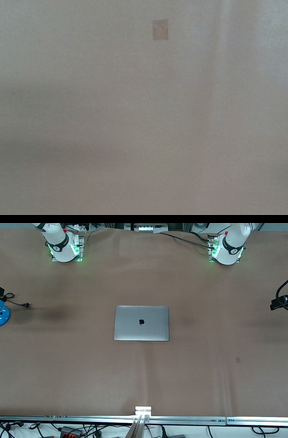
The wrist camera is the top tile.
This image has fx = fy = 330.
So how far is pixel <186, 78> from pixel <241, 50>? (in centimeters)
9.4 cm
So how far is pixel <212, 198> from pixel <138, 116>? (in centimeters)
19.3 cm
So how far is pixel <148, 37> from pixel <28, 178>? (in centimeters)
31.0 cm
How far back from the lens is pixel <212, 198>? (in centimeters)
55.6 cm
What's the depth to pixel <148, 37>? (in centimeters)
51.4 cm
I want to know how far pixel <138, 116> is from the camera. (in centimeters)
53.5 cm
